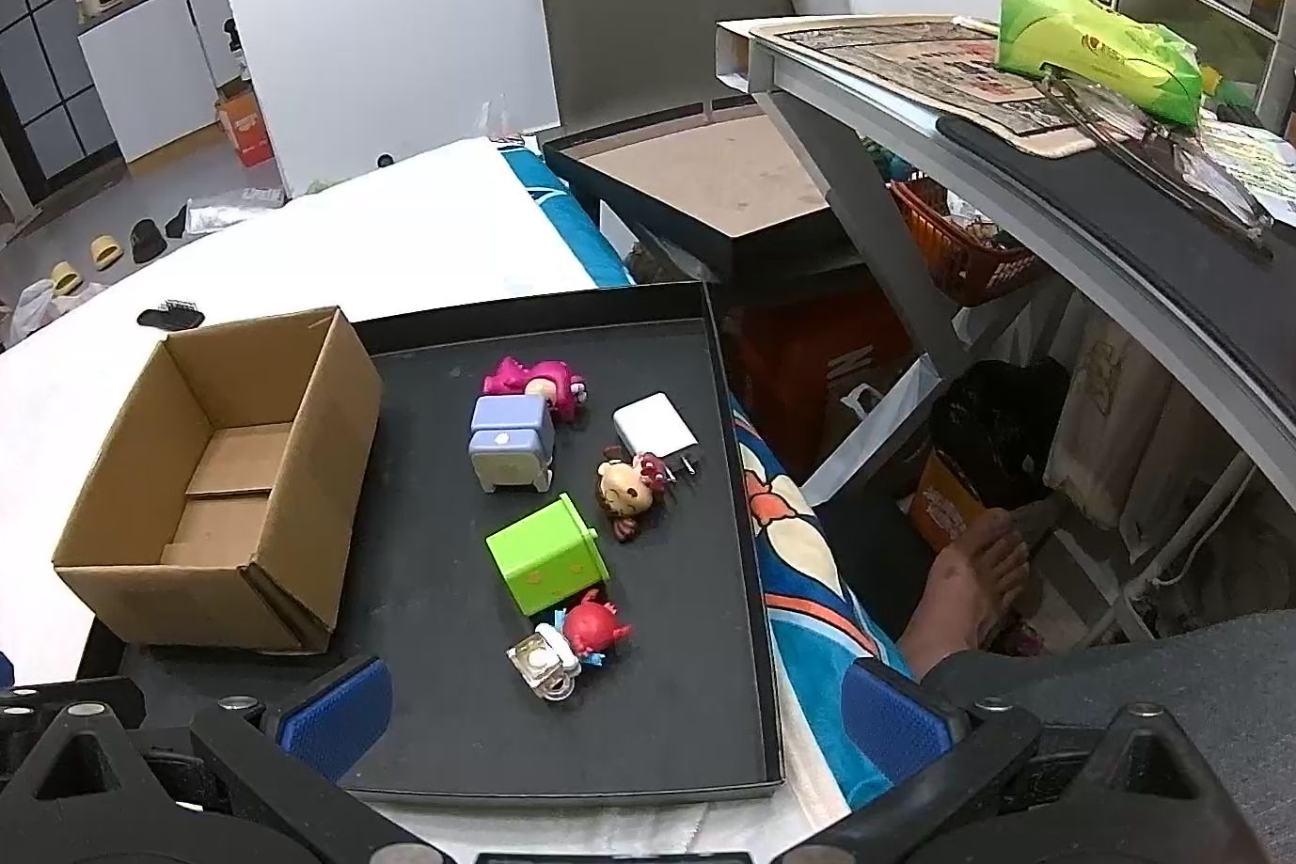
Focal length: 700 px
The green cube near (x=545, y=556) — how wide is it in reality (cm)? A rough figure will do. Somewhere near 5cm.
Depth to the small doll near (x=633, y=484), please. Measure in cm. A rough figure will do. I'd say 40cm.
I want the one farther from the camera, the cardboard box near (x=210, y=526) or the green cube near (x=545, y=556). The farther one is the cardboard box.
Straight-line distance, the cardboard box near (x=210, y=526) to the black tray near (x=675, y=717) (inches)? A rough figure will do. About 14in.
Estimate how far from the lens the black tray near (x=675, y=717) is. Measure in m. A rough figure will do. It's about 0.35m away.
